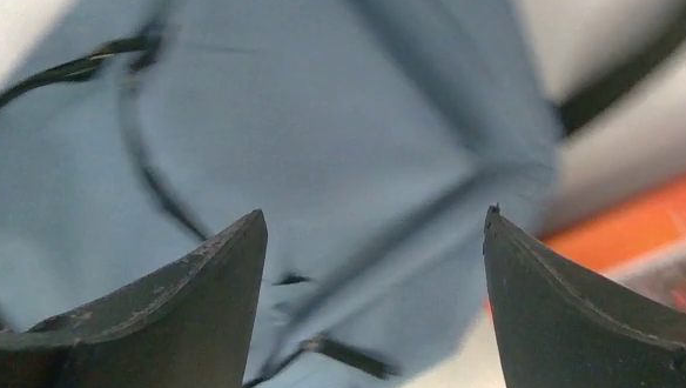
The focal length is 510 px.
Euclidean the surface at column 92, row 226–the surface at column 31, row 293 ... 6.5 centimetres
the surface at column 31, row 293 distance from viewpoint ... 39.2 centimetres
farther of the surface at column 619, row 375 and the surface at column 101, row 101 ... the surface at column 101, row 101
